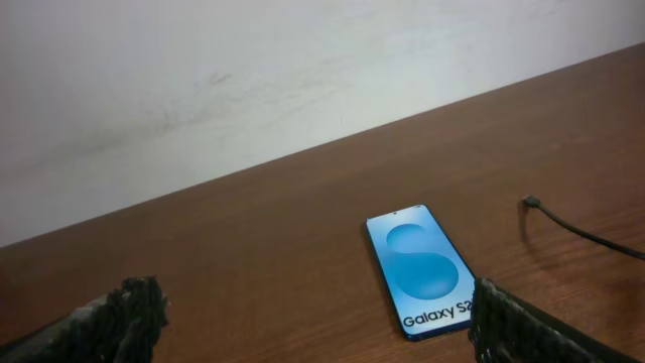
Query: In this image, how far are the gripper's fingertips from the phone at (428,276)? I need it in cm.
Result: approx 22.9 cm
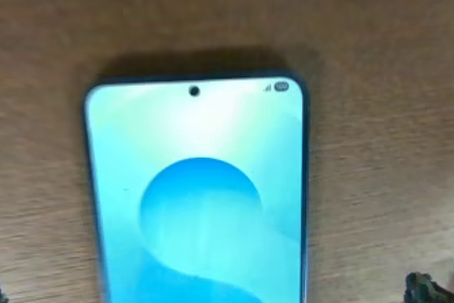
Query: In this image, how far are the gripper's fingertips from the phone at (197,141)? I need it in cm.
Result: approx 6.7 cm
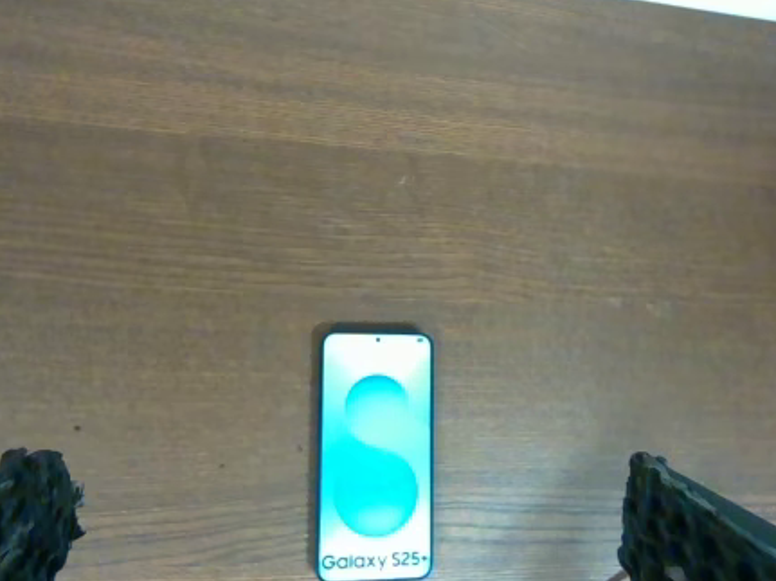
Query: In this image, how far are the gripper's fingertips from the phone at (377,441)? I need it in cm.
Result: approx 29.1 cm
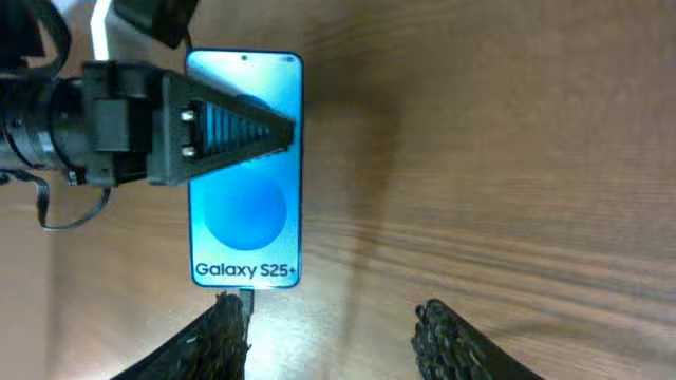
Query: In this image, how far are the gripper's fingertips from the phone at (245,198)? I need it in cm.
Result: approx 11.7 cm
